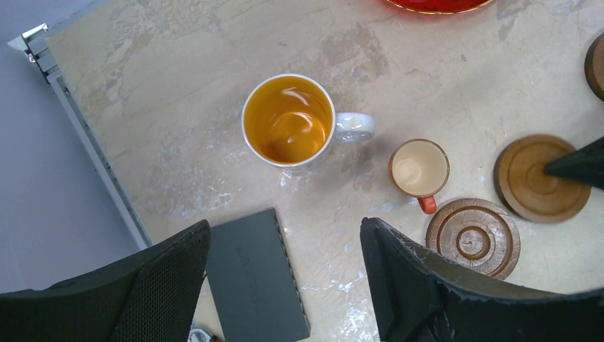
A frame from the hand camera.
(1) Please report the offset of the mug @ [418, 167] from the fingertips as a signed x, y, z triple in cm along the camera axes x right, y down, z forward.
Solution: [13.0, -3.3, 18.6]
